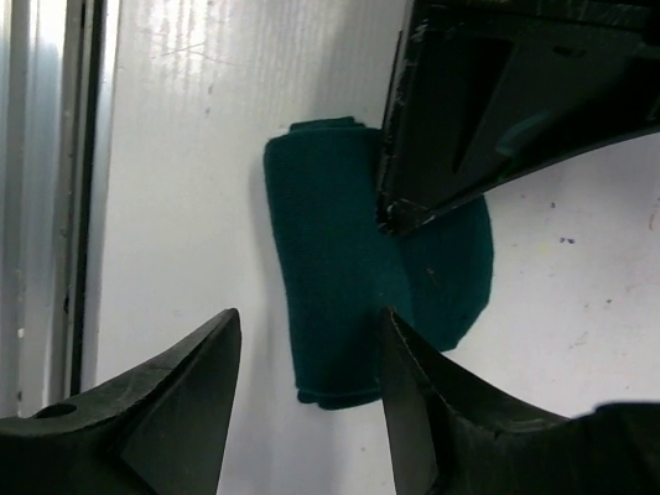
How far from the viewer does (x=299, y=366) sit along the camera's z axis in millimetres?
165

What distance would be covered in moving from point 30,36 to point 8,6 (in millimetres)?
11

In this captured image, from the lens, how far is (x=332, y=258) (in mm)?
161

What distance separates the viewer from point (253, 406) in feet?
0.642

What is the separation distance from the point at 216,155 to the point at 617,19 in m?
0.129

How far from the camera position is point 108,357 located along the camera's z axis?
18.7 cm

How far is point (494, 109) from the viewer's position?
5.14 inches

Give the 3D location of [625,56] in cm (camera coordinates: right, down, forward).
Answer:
(7.0, -4.5, 11.6)

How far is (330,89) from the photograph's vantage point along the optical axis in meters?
0.180

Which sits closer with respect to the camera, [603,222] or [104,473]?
[104,473]

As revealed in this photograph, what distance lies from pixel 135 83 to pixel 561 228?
0.564 ft

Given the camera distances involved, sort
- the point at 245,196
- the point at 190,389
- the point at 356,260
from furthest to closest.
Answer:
the point at 245,196, the point at 356,260, the point at 190,389

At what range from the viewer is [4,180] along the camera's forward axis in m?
0.173

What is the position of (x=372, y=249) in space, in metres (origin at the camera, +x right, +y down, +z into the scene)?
(0.014, 0.001, 0.165)

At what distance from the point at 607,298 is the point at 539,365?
4.0 centimetres

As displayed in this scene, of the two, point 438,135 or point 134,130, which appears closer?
point 438,135

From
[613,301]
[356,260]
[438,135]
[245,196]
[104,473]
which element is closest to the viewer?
[104,473]

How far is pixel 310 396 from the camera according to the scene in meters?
0.166

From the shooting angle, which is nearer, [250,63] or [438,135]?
[438,135]

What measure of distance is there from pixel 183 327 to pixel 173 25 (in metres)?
0.111

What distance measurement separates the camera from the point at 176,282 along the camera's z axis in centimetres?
18.5

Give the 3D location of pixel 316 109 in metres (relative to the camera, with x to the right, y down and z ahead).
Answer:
(-0.005, -0.051, 0.180)

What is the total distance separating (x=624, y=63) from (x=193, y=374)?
0.122 meters
